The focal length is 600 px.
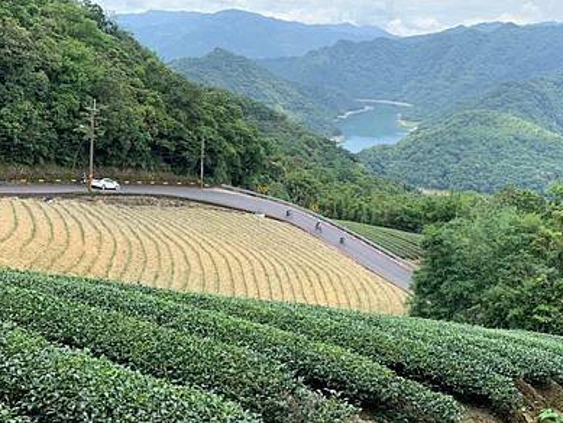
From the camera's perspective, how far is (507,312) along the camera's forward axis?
77.8ft

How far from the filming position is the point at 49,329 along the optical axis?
6.43 meters

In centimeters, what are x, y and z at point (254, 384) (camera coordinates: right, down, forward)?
(-27, 167, 568)

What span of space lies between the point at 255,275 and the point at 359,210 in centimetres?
3702

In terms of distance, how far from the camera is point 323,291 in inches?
1137

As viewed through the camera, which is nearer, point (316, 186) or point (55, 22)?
point (55, 22)

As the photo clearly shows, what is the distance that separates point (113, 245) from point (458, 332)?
68.6 feet

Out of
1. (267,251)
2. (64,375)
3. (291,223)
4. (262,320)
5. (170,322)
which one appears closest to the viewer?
(64,375)

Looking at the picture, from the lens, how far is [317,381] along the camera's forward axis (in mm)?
6720

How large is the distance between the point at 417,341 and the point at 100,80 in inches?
1650

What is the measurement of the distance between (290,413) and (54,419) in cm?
223

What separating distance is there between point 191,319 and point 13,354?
8.97 ft

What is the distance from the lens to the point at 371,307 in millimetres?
28185

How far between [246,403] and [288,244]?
30.9 m

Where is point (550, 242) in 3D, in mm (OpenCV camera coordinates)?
(10823, 1276, 24447)

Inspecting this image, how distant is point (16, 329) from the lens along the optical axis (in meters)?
5.89

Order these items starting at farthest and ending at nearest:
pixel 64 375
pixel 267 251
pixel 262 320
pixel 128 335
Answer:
pixel 267 251, pixel 262 320, pixel 128 335, pixel 64 375

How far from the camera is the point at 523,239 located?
1002 inches

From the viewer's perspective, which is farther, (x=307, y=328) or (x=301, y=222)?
(x=301, y=222)

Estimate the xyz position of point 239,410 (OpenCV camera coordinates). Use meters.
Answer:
(-0.35, 1.65, 4.86)

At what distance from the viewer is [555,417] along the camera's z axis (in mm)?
3124

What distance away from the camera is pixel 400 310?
29.2 metres

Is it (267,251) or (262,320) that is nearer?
(262,320)
